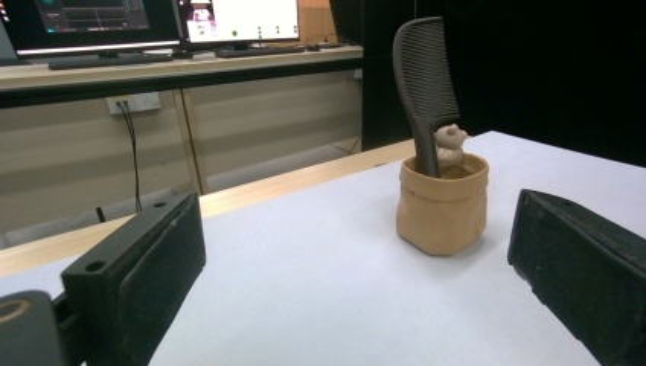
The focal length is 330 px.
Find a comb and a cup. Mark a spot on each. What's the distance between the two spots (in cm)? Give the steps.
Comb: pixel (422, 92), depth ≈ 31.3 cm
Cup: pixel (442, 202), depth ≈ 27.1 cm
Offset in the image plane ≈ 10.2 cm
Depth offset = 31.3 - 27.1 = 4.2 cm
Distance = sqrt(offset in the image plane^2 + depth offset^2) = sqrt(10.2^2 + 4.2^2) = 11.0 cm
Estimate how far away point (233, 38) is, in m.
1.591
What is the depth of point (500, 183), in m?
0.426
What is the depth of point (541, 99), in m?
0.866
